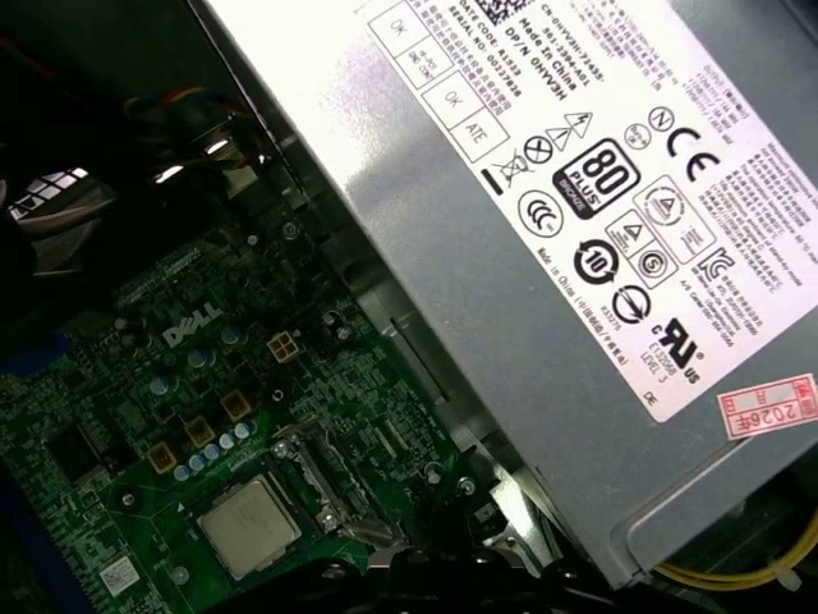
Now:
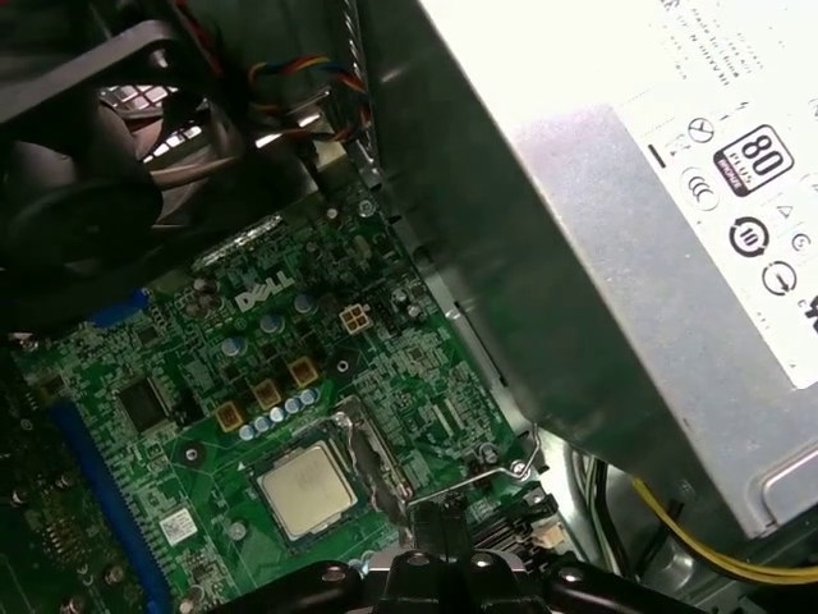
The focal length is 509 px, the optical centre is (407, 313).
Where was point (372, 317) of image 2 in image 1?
[304, 343]
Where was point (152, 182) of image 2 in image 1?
[22, 232]
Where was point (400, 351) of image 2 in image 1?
[336, 374]
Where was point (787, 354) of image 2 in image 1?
[645, 387]
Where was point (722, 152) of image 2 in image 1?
[563, 172]
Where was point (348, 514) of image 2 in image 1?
[293, 548]
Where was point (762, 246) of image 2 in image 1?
[611, 270]
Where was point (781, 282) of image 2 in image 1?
[634, 308]
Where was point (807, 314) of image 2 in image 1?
[662, 340]
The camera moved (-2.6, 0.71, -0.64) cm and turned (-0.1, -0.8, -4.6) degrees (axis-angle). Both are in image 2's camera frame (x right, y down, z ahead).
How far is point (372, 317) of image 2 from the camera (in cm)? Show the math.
In image 1: (304, 343)
Lens distortion: small
With the camera's turn undone = (304, 343) rotated by (0.1, 0.8, 4.6) degrees = (309, 334)
Parallax in x = 309 - 372 = -63 px
Pixels from centre = 309 - 407 = -98 px
Depth = (focal length · move right - pixels from centre · move ahead) / parallax = (509 · (-2.6) - (-98) · (-0.64)) / (-63) = (-1323.4 - 62.72) / (-63) = -1386.12 / (-63) = 22.0 cm
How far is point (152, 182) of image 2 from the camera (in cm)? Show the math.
In image 1: (22, 232)
Lens distortion: small
With the camera's turn undone = (22, 232) rotated by (0.1, 0.8, 4.6) degrees = (41, 202)
Parallax in x = 41 - 152 = -111 px
Pixels from centre = 41 - 407 = -366 px
Depth = (focal length · move right - pixels from centre · move ahead) / parallax = (509 · (-2.6) - (-366) · (-0.64)) / (-111) = (-1323.4 - 234.24) / (-111) = -1557.64 / (-111) = 14.0 cm
